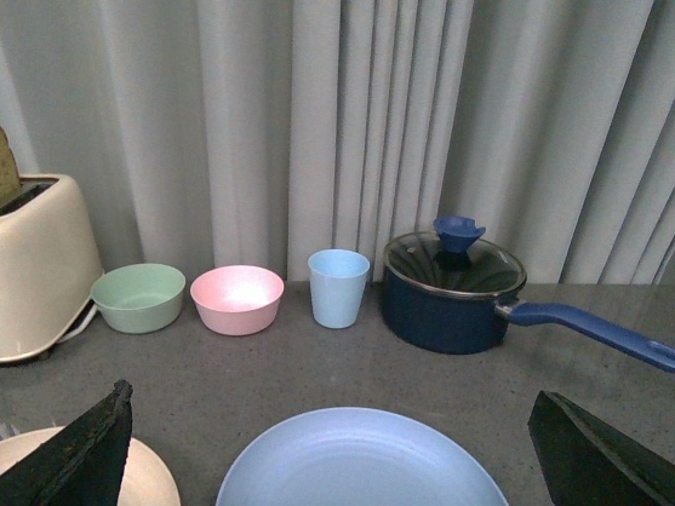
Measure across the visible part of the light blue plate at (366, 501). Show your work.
Real size: about 22.2 cm
Opposite edges: (218, 493), (502, 493)
Size in pixels = 502 - 218 = 284 px
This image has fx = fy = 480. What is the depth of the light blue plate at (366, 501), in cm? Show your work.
Distance = focal length * real size / size in pixels = 480 * 22.2 / 284 = 37.5 cm
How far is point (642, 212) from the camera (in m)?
0.663
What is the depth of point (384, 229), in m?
0.671
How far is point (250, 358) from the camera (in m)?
0.559
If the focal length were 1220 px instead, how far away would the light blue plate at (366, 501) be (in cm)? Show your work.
Distance = focal length * real size / size in pixels = 1220 * 22.2 / 284 = 95.4 cm
